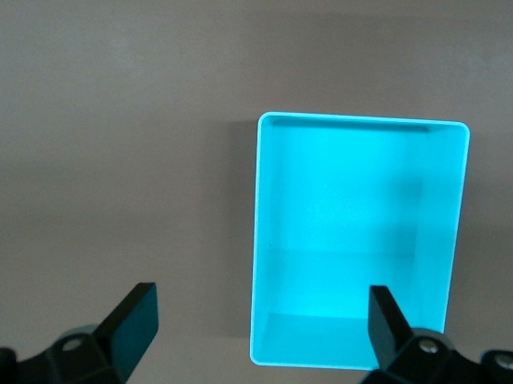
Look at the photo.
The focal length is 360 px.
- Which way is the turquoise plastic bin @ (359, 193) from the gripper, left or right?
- Right
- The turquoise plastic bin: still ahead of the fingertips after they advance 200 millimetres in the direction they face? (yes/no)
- Yes
